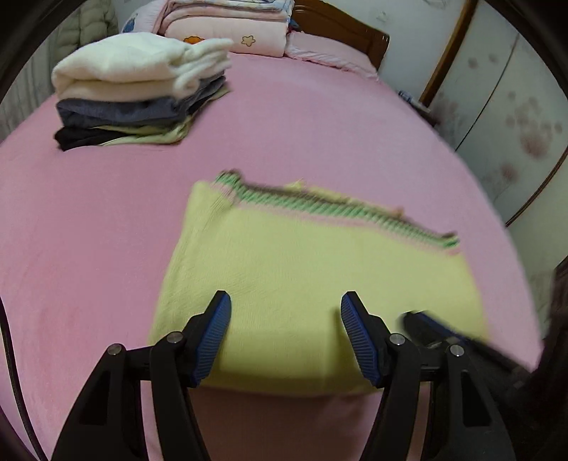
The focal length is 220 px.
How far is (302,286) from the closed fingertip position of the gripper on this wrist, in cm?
2.2

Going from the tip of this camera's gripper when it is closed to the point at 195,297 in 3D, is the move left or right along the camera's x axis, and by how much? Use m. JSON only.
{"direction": "left", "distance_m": 0.054}

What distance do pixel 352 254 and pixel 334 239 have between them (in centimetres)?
2.0

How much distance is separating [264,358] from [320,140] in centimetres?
32.8

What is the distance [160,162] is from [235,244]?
167mm

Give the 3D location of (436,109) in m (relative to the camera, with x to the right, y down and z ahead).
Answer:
(1.346, -1.155, 1.302)

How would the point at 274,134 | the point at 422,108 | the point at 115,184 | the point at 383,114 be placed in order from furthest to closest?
the point at 422,108, the point at 383,114, the point at 274,134, the point at 115,184

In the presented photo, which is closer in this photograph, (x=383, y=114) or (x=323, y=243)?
(x=323, y=243)

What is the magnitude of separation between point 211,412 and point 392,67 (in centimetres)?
209.2

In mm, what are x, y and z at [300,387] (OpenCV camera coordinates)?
(10, 87, 108)

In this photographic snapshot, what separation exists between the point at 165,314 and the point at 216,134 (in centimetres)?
26.1

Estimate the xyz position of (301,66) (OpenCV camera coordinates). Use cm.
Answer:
(8.6, -79.4, 75.9)

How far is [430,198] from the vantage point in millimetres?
325

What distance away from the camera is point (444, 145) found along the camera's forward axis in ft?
2.075

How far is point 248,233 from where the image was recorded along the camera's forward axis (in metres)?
0.165

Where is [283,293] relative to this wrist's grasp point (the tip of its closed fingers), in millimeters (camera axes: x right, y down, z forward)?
(0, 0, 10)

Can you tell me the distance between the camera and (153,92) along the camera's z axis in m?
0.195

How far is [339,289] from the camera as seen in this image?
0.153m

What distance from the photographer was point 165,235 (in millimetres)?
169

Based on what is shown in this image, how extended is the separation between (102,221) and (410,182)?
1.479ft

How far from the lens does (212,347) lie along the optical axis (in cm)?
8.4

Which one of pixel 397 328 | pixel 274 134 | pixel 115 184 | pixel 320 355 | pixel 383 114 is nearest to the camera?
pixel 320 355

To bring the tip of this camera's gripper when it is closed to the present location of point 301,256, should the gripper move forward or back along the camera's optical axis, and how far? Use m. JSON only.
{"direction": "forward", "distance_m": 0.033}

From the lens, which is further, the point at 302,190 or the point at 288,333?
the point at 302,190

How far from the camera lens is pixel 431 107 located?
134.7cm

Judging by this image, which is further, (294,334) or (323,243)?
(323,243)

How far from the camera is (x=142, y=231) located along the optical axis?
16.5 cm
